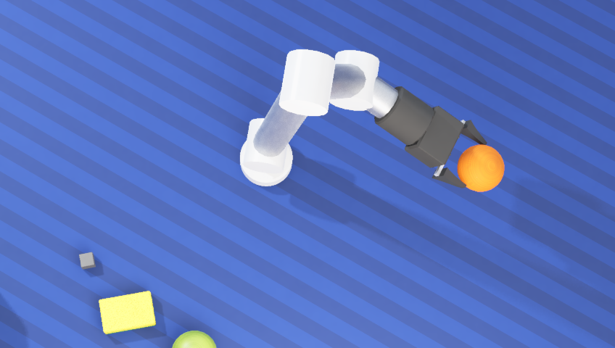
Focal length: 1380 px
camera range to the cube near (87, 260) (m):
2.4
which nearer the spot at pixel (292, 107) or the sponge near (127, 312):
spot at pixel (292, 107)
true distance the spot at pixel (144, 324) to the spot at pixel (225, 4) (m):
0.6
